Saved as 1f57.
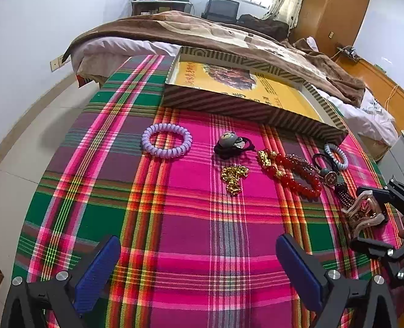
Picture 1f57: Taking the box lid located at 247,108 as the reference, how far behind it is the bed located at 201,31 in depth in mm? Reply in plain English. The bed located at 201,31 sits 613mm further back.
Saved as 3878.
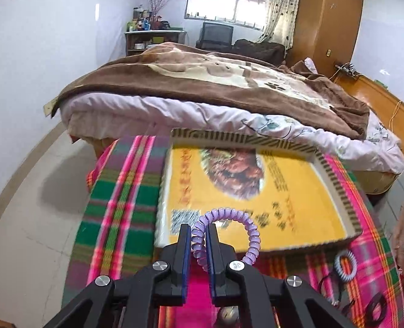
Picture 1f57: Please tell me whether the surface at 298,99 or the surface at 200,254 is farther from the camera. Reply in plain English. The surface at 298,99, by depth.
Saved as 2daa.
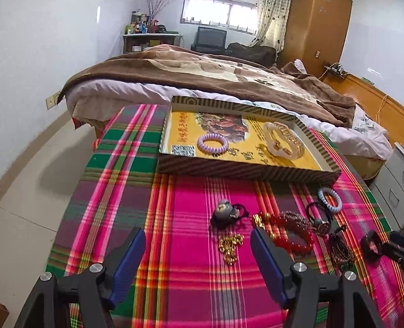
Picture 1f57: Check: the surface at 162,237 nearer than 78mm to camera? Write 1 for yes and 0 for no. 0
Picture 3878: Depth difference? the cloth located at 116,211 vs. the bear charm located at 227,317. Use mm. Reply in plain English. 99mm.
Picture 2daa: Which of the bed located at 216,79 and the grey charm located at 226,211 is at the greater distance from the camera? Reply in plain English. The bed, it's more distant.
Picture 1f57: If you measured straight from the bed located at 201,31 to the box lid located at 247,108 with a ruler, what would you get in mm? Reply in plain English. Close to 909mm.
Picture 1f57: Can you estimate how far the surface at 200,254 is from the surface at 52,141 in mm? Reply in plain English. approx 1077mm
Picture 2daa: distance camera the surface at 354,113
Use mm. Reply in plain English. Somewhere near 1011mm.
